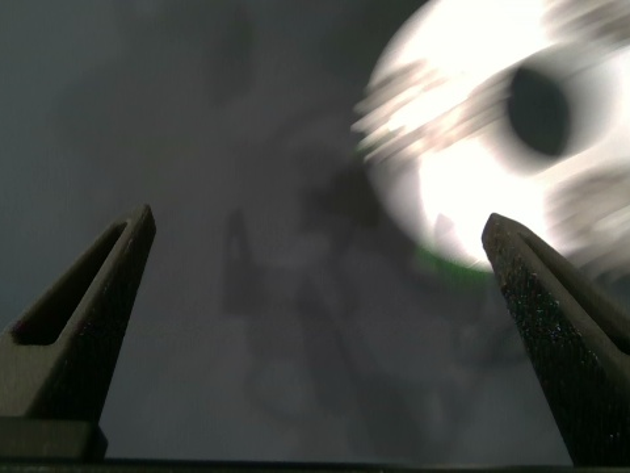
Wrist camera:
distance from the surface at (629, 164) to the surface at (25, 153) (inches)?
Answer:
They're about 12.2 in apart.
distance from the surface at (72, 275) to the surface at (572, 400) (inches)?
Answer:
They're about 4.2 in apart.
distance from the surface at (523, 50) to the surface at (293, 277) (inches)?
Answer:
They're about 6.2 in apart.
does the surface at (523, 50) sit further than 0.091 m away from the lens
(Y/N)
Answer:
Y.
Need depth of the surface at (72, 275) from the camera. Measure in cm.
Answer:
8.9 cm, roughly.
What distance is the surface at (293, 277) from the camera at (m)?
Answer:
Roughly 0.229 m.
